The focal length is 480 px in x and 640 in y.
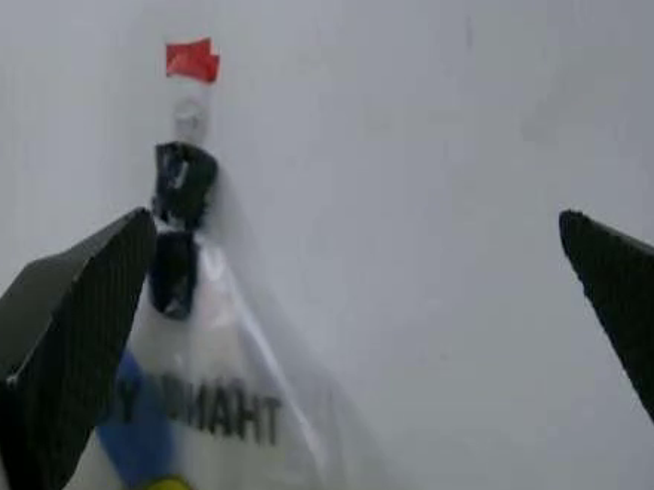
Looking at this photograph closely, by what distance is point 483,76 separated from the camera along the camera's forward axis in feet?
1.314

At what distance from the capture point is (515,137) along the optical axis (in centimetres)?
39.4

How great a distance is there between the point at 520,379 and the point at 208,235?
0.933ft

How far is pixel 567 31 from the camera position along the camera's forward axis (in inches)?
15.15

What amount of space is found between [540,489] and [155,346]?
0.341 m

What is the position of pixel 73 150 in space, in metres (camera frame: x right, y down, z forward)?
(-0.274, -0.076, 0.504)

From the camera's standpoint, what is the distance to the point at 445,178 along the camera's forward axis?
40.8 cm

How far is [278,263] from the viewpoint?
0.443 meters

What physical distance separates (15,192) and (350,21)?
0.398m

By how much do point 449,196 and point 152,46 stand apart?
0.316 m

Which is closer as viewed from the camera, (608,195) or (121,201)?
(608,195)

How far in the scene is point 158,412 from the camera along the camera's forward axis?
0.453 meters

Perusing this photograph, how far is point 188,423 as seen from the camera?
1.444 ft

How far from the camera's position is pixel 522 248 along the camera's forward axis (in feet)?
1.286

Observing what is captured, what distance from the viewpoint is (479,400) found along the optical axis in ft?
1.307

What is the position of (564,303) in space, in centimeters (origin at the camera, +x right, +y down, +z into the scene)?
(18.4, 3.4, 38.4)

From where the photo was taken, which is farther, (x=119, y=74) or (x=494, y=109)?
(x=119, y=74)

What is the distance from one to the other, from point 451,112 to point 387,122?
5.4cm

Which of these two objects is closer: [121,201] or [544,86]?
[544,86]

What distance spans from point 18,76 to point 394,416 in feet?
1.617

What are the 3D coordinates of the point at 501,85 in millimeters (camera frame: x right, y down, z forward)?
(143, -98, 397)
